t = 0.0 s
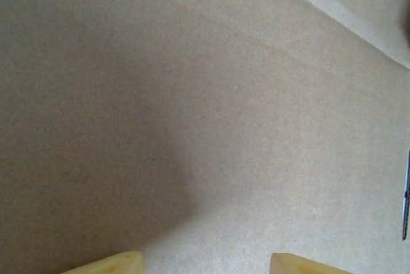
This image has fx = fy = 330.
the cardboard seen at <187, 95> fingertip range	5 cm
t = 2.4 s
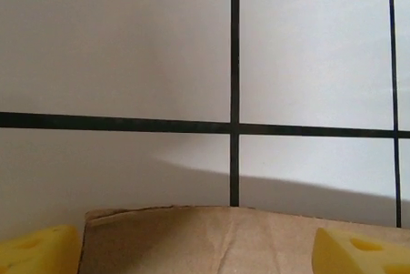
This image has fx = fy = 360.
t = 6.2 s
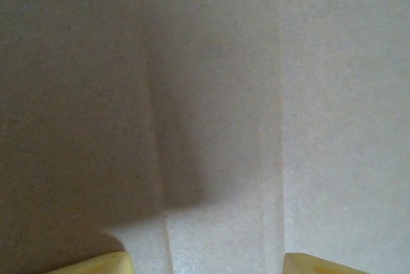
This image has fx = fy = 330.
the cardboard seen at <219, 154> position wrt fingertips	Right: 0 cm, then up: 2 cm, then forward: 3 cm
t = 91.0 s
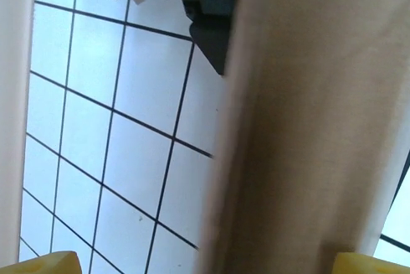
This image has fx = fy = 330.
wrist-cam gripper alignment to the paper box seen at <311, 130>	Right: 3 cm, then up: 3 cm
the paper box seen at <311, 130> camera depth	10 cm
